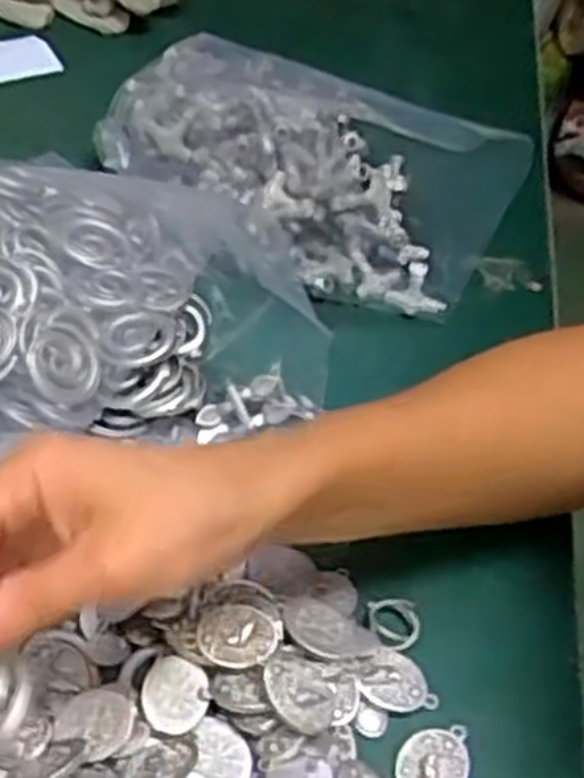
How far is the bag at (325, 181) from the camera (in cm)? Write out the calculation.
Edges: (103, 114), (492, 239)
True span ~ 24.2 cm
Span in pixels = sqrt((492 - 103)**2 + (239 - 114)**2) = 409 px
Focal length ~ 990 px
Distance = focal length * true span / span in pixels = 990 * 24.2 / 409 = 58.6 cm
